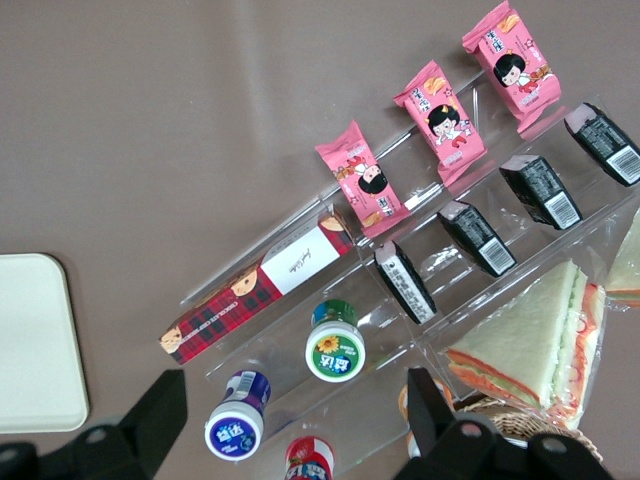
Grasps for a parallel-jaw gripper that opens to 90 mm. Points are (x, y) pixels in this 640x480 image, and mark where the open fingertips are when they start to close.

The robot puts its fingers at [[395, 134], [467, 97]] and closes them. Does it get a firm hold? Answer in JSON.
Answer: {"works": true}

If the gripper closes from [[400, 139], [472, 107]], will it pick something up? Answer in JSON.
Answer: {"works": true}

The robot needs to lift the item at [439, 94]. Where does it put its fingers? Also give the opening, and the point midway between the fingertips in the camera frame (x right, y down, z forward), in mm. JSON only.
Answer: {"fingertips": [[408, 146], [465, 100]], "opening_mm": 80, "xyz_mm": [128, -133, 438]}

